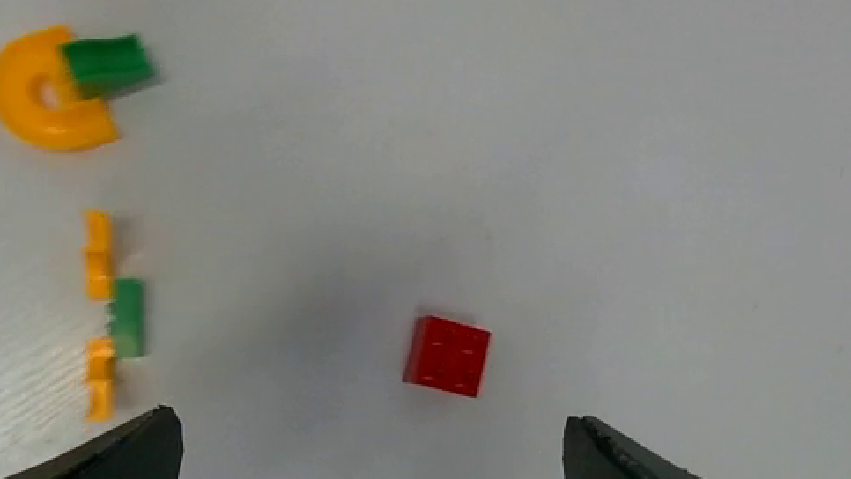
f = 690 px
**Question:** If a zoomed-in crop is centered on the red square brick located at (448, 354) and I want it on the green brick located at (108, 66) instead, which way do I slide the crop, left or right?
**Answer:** left

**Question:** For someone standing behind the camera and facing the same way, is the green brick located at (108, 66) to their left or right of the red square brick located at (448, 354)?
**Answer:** left

